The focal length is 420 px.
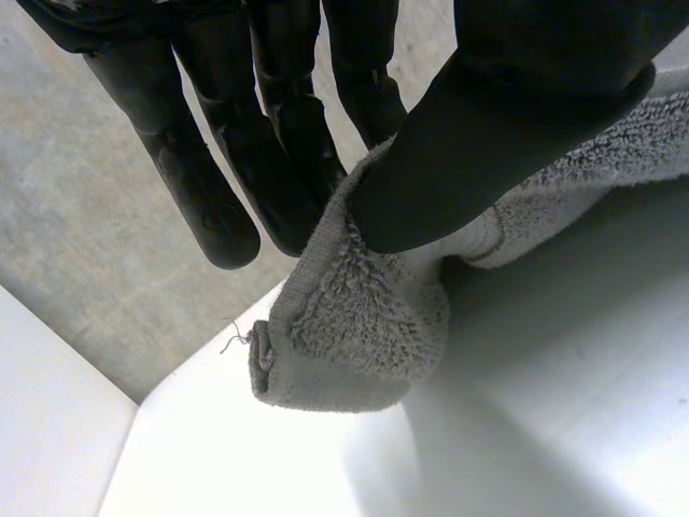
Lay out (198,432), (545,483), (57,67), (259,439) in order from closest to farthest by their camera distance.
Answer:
(545,483)
(259,439)
(198,432)
(57,67)

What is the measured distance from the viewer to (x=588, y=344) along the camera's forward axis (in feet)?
0.710

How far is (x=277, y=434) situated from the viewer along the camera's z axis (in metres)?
0.338

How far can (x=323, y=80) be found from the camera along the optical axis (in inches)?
25.93

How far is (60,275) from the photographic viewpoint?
61.2 centimetres

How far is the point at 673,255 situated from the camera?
228 mm

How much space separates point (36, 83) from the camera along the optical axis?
560mm

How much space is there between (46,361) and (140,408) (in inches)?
5.94

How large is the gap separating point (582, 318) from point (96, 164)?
0.631 metres

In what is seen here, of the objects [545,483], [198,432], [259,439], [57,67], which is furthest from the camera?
[57,67]

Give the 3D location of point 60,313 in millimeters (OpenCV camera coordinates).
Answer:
(-422, 77, 622)

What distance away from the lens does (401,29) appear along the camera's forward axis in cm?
67.5

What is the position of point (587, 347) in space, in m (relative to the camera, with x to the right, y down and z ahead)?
(0.124, 0.044, 0.215)

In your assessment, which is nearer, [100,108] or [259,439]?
[259,439]

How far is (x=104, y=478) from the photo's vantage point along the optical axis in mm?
489

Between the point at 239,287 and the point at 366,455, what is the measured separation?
47.1 cm

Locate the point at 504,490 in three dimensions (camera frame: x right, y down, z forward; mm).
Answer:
(70, 101, 185)

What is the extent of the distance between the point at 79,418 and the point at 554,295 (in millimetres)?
566

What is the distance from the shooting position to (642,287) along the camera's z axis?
0.734 ft

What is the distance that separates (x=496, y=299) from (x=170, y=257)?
518 mm

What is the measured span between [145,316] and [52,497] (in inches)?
10.96

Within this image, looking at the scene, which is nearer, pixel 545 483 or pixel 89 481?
pixel 545 483

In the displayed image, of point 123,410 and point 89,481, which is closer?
point 89,481
